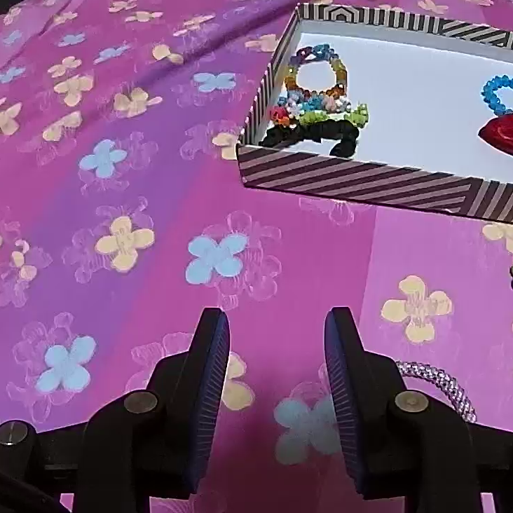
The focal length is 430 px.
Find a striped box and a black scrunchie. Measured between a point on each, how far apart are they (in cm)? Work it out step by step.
Striped box: at (264, 167), depth ≈ 27.5 cm
Black scrunchie: at (334, 130), depth ≈ 31.2 cm
Gap across the image ≈ 5.9 cm
Depth gap = 31.2 - 27.5 = 3.7 cm
Total distance = sqrt(gap across the image^2 + depth gap^2) = sqrt(5.9^2 + 3.7^2) = 7.0 cm
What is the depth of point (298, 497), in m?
0.169
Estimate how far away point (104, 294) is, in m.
0.243
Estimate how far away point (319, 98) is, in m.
0.334
